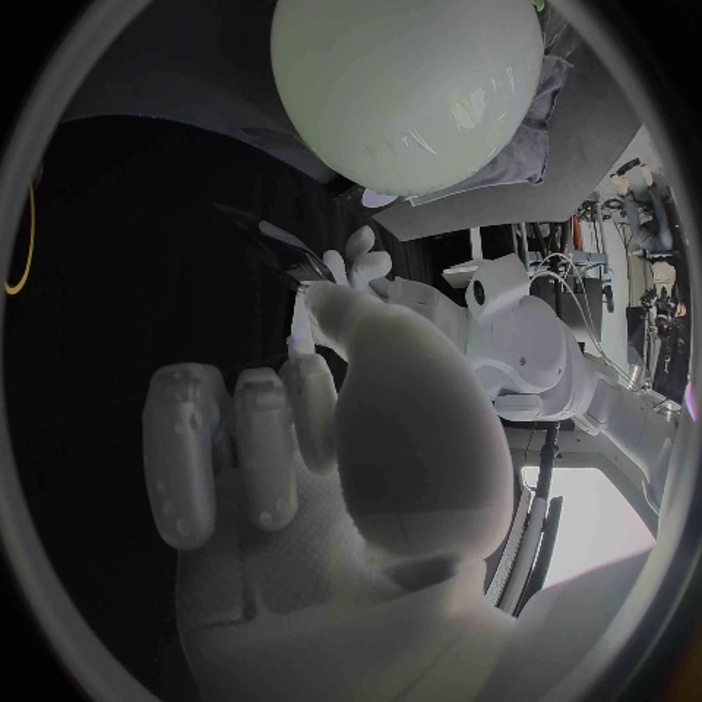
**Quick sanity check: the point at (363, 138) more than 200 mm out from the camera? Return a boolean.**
false

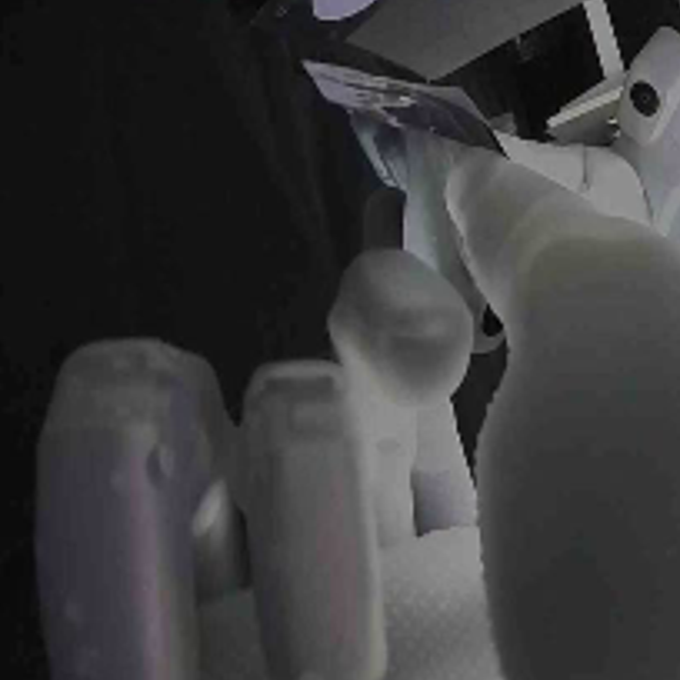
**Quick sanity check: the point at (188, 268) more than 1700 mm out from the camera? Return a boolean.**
false

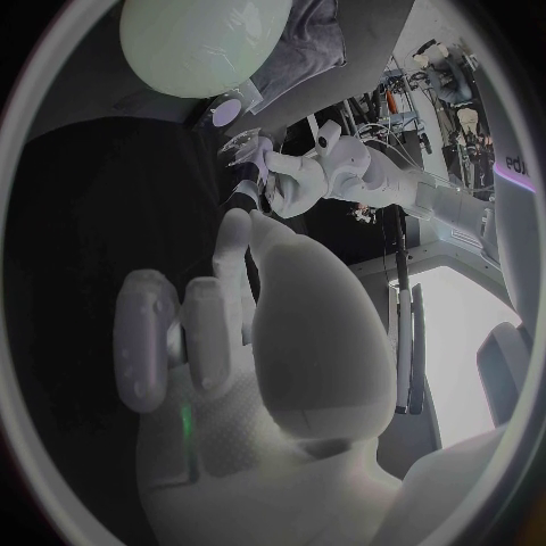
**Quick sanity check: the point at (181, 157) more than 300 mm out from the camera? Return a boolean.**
true

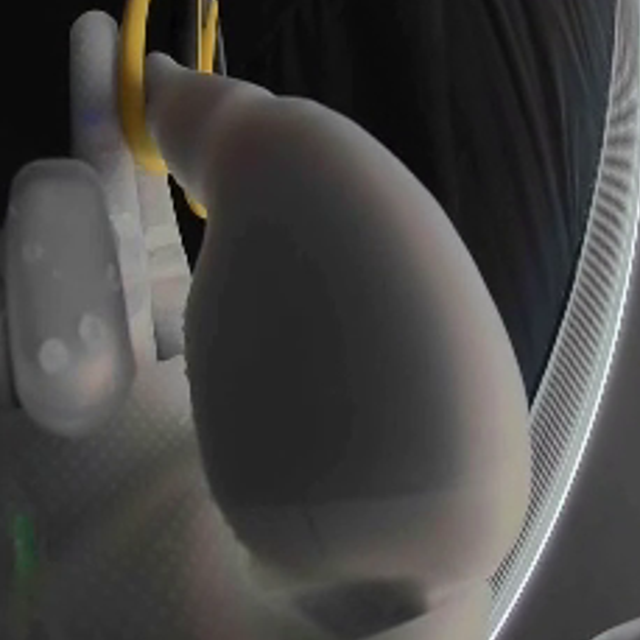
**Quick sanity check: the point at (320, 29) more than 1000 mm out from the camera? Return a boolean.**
false

